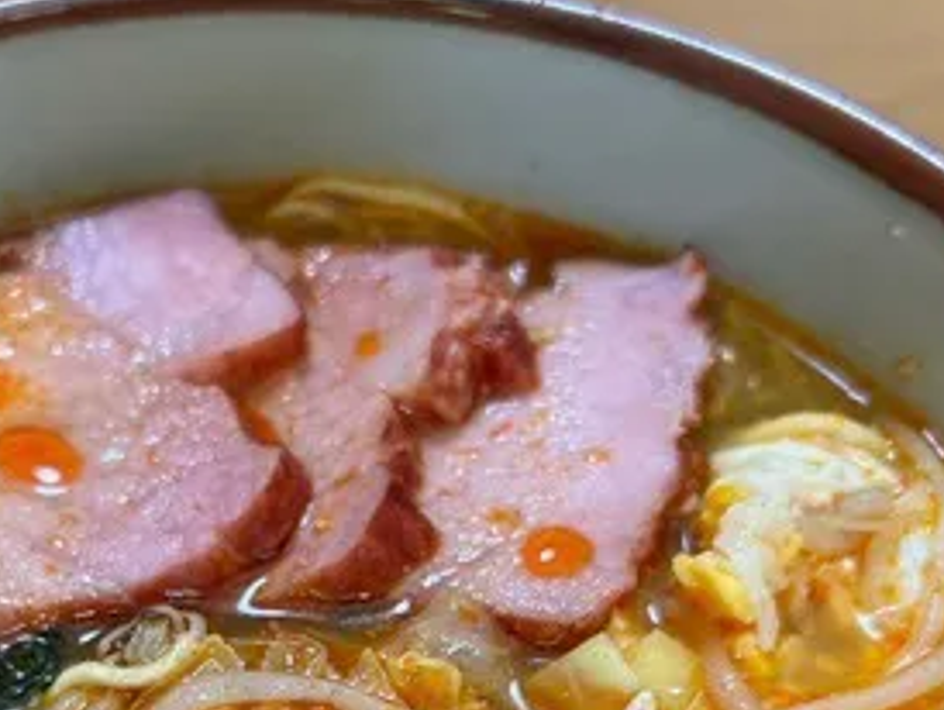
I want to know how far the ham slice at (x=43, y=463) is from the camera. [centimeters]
roughly 29.9cm
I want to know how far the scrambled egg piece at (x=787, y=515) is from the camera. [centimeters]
roughly 28.8cm
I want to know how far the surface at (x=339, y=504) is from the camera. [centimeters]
roughly 29.3cm
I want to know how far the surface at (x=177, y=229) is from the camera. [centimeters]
roughly 30.9cm
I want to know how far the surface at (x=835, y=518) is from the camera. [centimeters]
roughly 28.8cm
